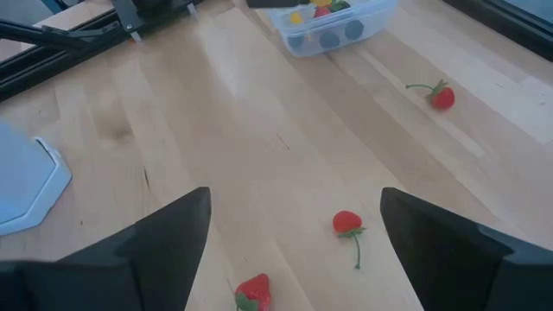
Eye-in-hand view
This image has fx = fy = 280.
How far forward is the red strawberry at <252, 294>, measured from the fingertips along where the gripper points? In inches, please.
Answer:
3.3 in
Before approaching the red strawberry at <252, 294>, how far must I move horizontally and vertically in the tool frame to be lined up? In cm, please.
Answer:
3.1 cm left / 13.8 cm down
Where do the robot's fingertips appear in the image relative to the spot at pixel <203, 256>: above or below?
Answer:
above
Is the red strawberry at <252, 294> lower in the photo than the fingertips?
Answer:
yes
